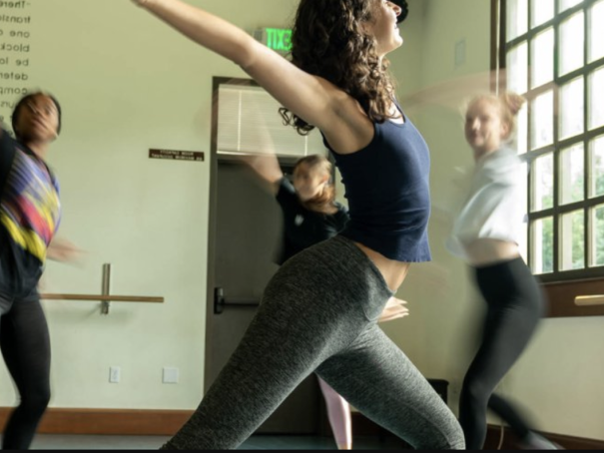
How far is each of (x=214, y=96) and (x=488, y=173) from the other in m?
3.73

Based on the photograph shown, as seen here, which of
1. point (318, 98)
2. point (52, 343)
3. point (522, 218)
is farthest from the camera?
point (52, 343)

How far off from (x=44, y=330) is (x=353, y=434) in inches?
172

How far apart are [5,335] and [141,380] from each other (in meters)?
4.17

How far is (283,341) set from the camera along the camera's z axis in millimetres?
1433

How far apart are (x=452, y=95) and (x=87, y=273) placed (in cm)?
439

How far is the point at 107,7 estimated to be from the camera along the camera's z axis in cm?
695

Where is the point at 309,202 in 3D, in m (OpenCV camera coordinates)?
(0.03, -0.09, 3.86)

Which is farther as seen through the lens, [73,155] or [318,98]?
[73,155]

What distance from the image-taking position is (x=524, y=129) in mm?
5688

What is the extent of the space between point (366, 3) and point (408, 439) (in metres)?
0.71

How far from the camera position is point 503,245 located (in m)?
2.98

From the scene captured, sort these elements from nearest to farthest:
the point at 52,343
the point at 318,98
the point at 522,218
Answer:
1. the point at 318,98
2. the point at 522,218
3. the point at 52,343

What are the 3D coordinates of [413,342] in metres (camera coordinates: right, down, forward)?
(0.75, 0.78, 6.95)

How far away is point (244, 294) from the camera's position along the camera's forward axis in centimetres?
690

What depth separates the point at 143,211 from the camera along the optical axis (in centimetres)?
680

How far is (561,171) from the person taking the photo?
5.16 m

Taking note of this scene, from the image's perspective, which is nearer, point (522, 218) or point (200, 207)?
point (522, 218)

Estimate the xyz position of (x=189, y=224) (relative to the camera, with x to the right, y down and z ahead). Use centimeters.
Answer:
(-73, -2, 683)

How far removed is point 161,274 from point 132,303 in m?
0.26

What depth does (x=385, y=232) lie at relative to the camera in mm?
1509

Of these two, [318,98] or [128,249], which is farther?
[128,249]

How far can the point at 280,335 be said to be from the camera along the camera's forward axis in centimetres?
143
